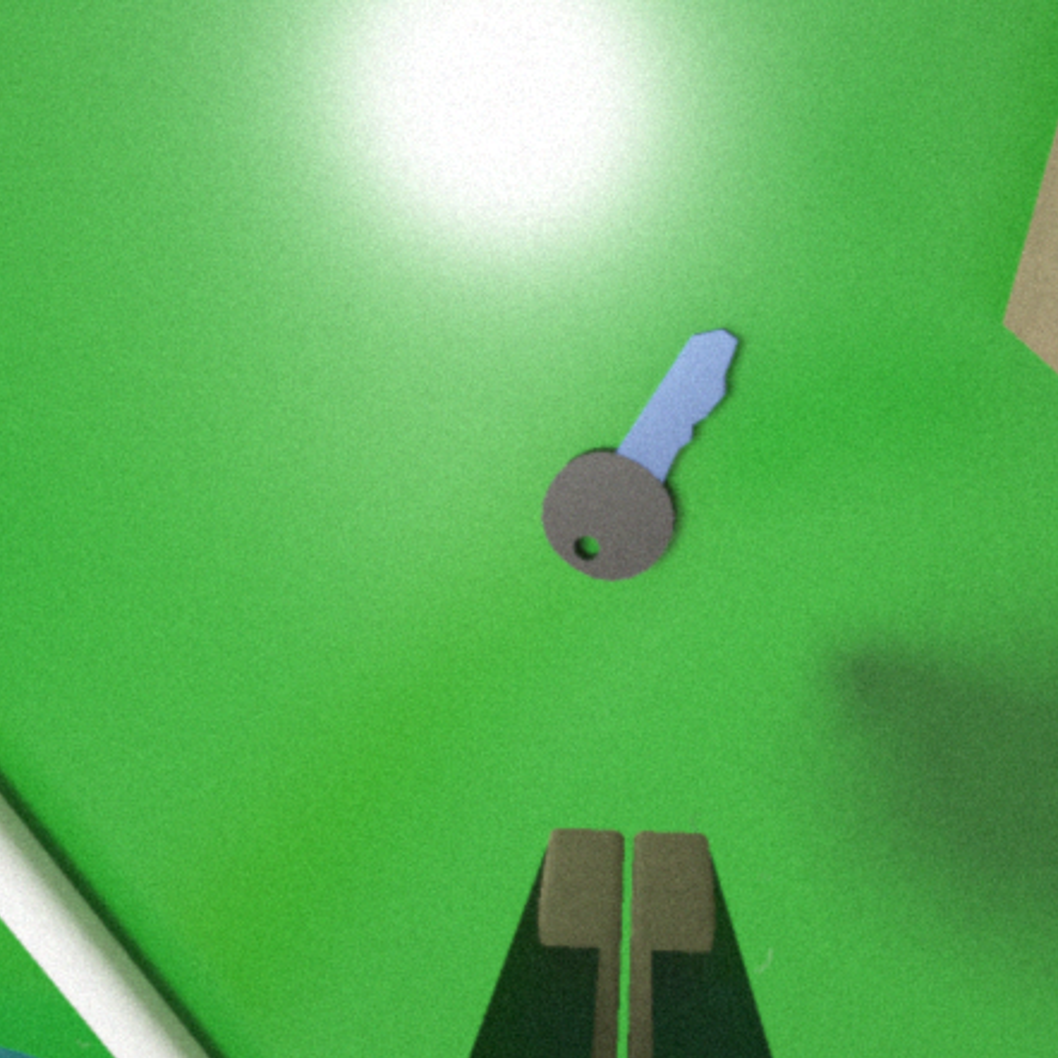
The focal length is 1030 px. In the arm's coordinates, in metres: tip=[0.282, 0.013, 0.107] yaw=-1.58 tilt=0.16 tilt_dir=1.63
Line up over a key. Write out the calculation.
Key: at (635, 472)
Spot straight below the gripper: (708, 596)
Gap right in the picture ≈ -0.011 m
Gap up in the picture ≈ 0.020 m
Picture right, in the arm's axes = (cos(yaw), sin(yaw)) = (cos(-1.58), sin(-1.58)) = (-0.009, -1.000)
Picture up, in the arm's axes = (-sin(yaw), cos(yaw)) = (1.000, -0.009)
Move = gap right · picture right + gap up · picture up = -0.011 · (-0.009, -1.000) + 0.020 · (1.000, -0.009) = (0.020, 0.011) m
New position = tip + move = (0.282, 0.013) + (0.020, 0.011) = (0.302, 0.024) m
Distance to move = √(0.020² + 0.011²) = 0.023 m
Lined up to begin with (within 0.02 m)? 0.023 ≥ 0.02, so no
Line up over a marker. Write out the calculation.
Marker: at (70, 944)
Spot straight below the gripper: (708, 596)
Gap right in the picture ≈ -0.117 m
Gap up in the picture ≈ -0.079 m
Picture right, in the arm's axes = (cos(yaw), sin(yaw)) = (cos(-1.58), sin(-1.58)) = (-0.009, -1.000)
Picture up, in the arm's axes = (-sin(yaw), cos(yaw)) = (1.000, -0.009)
Move = gap right · picture right + gap up · picture up = -0.117 · (-0.009, -1.000) + (-0.079) · (1.000, -0.009) = (-0.078, 0.118) m
New position = tip + move = (0.282, 0.013) + (-0.078, 0.118) = (0.204, 0.131) m
Distance to move = √((-0.078)² + 0.118²) = 0.141 m
Lined up to begin with (within 0.02 m)? 0.141 ≥ 0.02, so no
